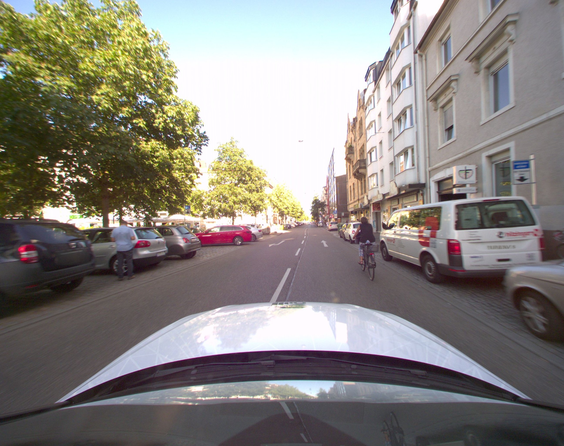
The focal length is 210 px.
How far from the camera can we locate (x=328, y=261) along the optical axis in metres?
8.32

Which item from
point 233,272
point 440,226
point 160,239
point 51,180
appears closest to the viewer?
point 440,226

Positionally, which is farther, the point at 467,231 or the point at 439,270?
the point at 439,270

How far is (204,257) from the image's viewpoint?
9.85m

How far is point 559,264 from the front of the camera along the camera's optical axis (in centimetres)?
244

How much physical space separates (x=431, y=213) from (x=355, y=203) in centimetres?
2989

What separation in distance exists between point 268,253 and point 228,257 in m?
2.04

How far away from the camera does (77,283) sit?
4996 millimetres

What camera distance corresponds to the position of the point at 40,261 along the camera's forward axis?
3698 mm

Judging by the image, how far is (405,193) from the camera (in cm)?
1570

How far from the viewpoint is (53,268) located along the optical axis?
3.81m

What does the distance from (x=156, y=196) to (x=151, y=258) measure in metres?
7.26

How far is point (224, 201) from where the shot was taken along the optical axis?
77.3 ft

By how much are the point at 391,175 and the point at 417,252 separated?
49.2ft

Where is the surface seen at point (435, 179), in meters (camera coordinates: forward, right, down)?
(12.07, 8.57, -2.37)

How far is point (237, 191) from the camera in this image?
22.7 m

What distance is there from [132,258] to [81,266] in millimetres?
1743

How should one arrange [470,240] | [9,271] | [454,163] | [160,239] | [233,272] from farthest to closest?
[454,163] → [160,239] → [233,272] → [470,240] → [9,271]

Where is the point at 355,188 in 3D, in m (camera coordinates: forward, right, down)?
(34.01, 11.21, -5.22)

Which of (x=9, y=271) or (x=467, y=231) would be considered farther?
(x=467, y=231)

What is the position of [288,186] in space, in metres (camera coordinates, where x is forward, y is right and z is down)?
(62.23, 0.67, -10.38)

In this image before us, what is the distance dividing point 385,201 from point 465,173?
11.8 metres

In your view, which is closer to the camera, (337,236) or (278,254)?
(278,254)
